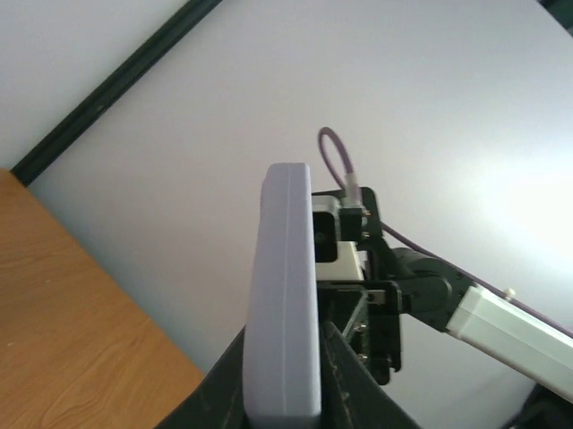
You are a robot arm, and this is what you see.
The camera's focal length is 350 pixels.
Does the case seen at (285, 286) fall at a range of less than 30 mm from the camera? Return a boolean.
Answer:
False
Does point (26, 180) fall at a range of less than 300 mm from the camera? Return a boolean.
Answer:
False
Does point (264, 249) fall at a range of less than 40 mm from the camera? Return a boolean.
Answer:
False
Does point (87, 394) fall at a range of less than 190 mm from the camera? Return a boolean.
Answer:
False
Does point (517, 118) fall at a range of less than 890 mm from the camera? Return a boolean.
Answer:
True
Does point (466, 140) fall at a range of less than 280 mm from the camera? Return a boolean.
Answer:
False
